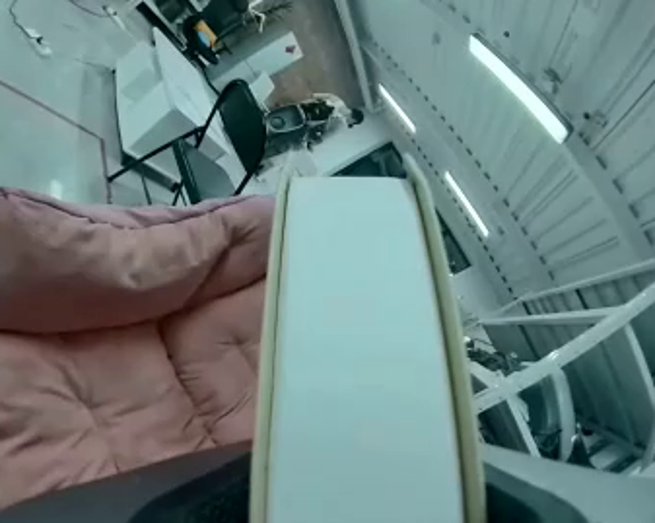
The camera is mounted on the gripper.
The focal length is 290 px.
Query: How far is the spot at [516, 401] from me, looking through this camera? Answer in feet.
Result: 2.1 ft
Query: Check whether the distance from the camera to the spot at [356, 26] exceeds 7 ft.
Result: yes
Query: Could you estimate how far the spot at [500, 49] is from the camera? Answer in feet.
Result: 7.7 ft
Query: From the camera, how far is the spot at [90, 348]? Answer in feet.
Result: 1.3 ft
